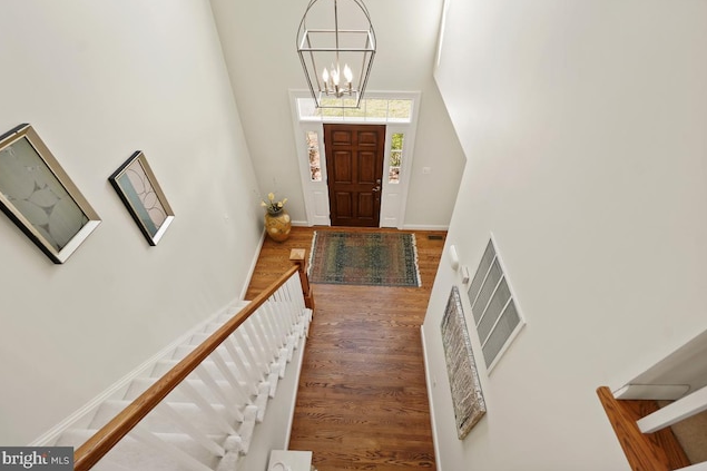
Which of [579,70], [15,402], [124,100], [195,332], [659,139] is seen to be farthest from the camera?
[195,332]

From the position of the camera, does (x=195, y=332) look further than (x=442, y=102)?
No

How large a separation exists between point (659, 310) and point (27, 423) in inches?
96.2

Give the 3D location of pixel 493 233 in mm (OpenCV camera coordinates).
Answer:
(765, -13, 1755)

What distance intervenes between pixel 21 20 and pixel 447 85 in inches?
109

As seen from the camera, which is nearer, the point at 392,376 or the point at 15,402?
the point at 15,402

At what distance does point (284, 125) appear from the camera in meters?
3.94

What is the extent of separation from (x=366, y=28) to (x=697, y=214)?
3.23 m

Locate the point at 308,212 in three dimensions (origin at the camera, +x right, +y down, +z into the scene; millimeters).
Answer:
(-684, -359, 4927)

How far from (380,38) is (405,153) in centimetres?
135

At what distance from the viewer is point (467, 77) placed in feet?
7.68

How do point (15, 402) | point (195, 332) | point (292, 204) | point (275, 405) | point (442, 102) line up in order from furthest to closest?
point (292, 204) → point (442, 102) → point (195, 332) → point (275, 405) → point (15, 402)

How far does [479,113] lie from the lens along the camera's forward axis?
2.09m

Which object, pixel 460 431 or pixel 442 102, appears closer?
pixel 460 431

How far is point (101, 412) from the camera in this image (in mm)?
1869

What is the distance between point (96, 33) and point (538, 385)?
2794mm

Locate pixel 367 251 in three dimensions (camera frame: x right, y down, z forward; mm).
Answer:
(212, 228, 4732)

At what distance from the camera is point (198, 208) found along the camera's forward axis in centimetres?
292

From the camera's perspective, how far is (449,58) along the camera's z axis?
2.80 m

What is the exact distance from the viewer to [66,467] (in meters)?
0.80

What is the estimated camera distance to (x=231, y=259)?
3.71 metres

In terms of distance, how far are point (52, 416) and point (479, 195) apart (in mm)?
2618

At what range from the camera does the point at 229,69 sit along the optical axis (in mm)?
3469
